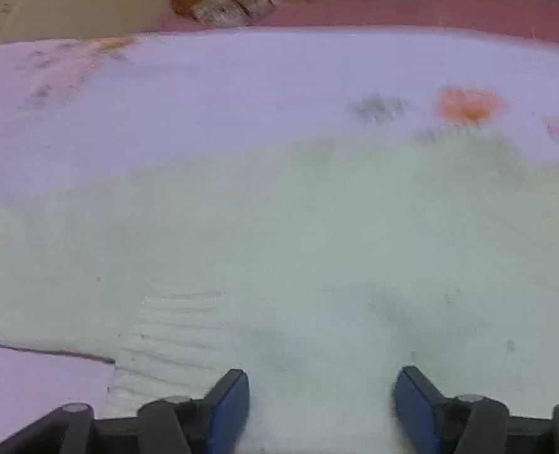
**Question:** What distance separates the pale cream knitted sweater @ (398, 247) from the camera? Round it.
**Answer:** Seen from the camera, the pale cream knitted sweater @ (398, 247) lies at a depth of 21 cm.

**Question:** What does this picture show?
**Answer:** A pale cream piece of fabric, possibly a garment, lies spread on a lilac floral sheet in front of two dark gripper fingers.

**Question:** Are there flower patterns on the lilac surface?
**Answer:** Yes, there are blurry flower patterns on it.

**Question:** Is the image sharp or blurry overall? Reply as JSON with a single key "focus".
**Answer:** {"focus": "blurry"}

